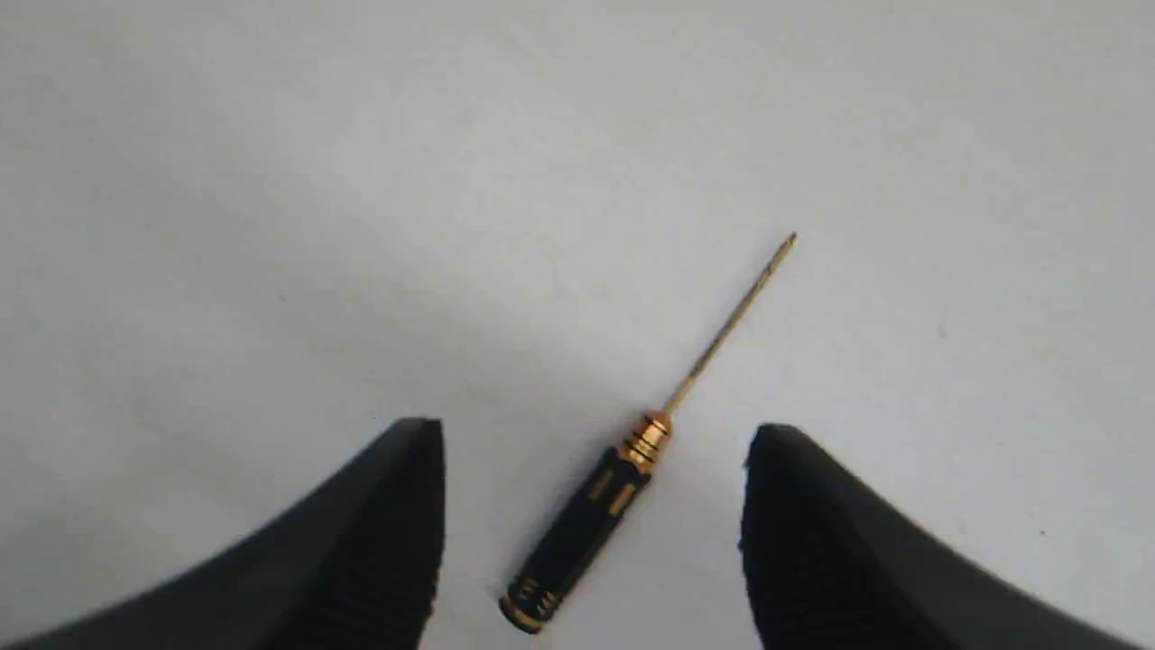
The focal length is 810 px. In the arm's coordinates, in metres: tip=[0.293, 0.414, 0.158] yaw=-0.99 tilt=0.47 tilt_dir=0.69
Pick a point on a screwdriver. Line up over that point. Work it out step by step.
Screwdriver: at (623, 478)
Going straight down, the gripper lands at: (609, 418)
Offset right in the picture ~ 0.005 m
Offset up in the picture ~ -0.020 m
Picture right, in the arm's axes = (cos(yaw), sin(yaw)) = (cos(-0.99), sin(-0.99)) = (0.549, -0.836)
Picture up, in the arm's axes = (-sin(yaw), cos(yaw)) = (0.836, 0.549)
Move = offset right * picture right + offset up * picture up = 0.005 * (0.549, -0.836) + (-0.020) * (0.836, 0.549) = (-0.014, -0.015) m
Goal = tip + move = (0.293, 0.414) + (-0.014, -0.015) = (0.279, 0.399) m
Distance to move = sqrt((-0.014)**2 + (-0.015)**2) = 0.021 m
Lined up before moving (within 0.02 m)? 0.021 >= 0.02, so no
